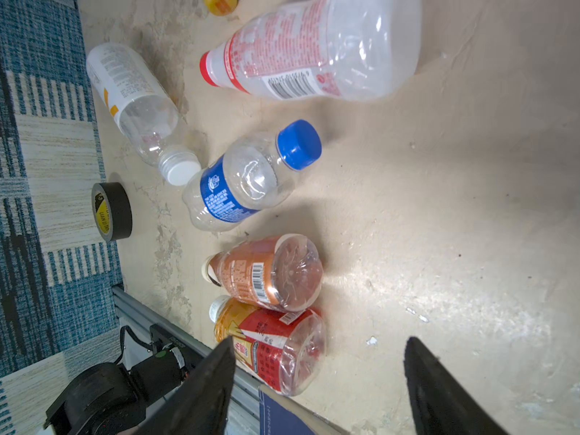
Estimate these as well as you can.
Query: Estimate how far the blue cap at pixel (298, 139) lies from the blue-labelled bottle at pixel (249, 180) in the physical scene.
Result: 4.9 centimeters
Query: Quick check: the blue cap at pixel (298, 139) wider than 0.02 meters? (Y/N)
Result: Y
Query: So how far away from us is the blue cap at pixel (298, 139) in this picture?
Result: 16.7 centimeters
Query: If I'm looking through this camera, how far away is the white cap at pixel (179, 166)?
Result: 27.1 centimeters
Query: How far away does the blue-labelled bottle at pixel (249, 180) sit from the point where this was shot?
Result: 18.6 centimeters
